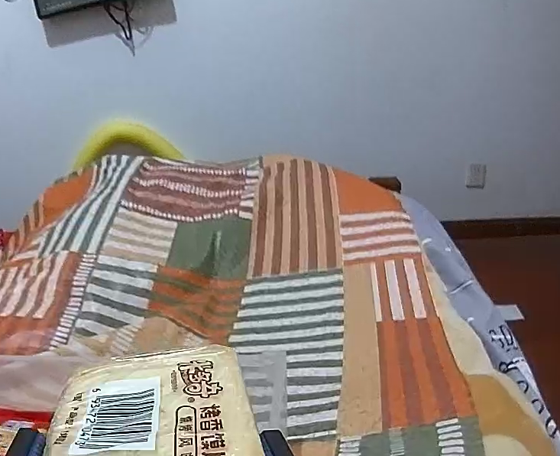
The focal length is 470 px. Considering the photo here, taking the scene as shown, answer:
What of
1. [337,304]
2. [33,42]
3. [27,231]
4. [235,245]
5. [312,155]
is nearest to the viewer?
[337,304]

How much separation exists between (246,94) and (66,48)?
58.2 cm

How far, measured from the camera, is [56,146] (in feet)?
4.732

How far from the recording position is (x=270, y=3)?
4.475ft

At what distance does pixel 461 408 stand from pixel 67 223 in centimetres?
54.0

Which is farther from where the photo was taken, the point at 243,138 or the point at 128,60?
the point at 243,138

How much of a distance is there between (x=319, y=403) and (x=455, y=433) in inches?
4.66

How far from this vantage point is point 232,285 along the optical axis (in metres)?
0.580

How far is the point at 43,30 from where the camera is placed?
1.277 m

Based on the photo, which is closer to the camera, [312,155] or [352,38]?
[352,38]

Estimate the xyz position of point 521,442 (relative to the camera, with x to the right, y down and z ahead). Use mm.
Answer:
(170, 125, 262)

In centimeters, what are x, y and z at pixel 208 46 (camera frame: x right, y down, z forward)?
(-18.7, -57.1, 139.7)

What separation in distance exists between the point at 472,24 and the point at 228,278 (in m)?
1.406

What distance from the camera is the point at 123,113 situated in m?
1.439

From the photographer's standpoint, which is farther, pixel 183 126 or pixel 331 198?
pixel 183 126

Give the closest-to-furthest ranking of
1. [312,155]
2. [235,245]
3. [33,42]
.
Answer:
1. [235,245]
2. [33,42]
3. [312,155]

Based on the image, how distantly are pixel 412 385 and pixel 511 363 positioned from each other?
0.649 ft

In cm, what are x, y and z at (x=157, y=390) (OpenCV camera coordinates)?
(-3.1, 4.2, 11.4)

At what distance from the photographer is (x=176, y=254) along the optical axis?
0.592m

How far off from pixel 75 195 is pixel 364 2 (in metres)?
1.138

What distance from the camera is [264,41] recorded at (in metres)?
1.415

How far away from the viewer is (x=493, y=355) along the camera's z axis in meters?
0.474

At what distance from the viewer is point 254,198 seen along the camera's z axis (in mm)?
677
